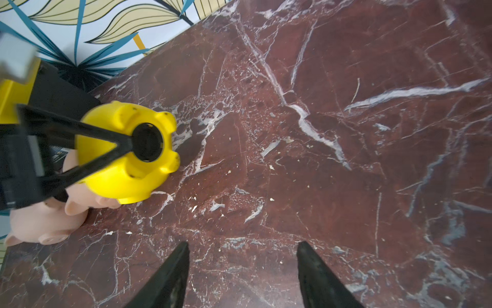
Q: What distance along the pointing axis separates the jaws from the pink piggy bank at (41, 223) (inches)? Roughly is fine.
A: 6 in.
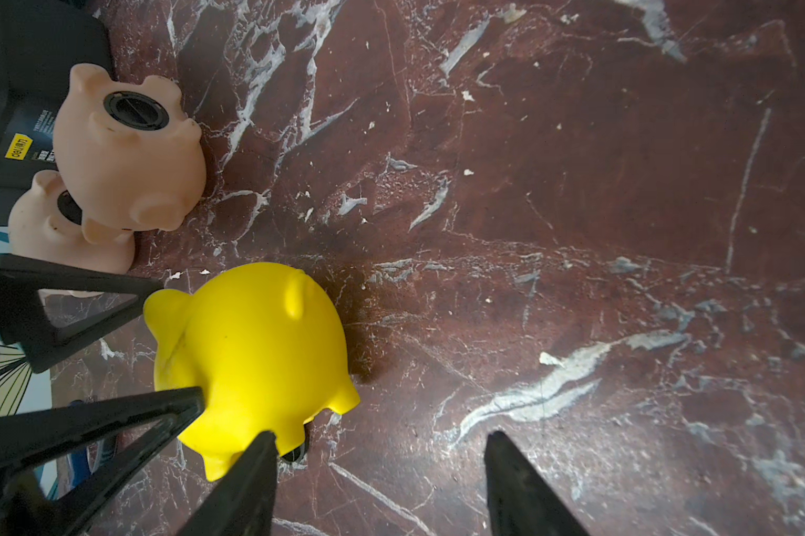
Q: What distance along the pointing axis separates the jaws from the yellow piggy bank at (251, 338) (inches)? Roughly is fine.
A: 3 in.
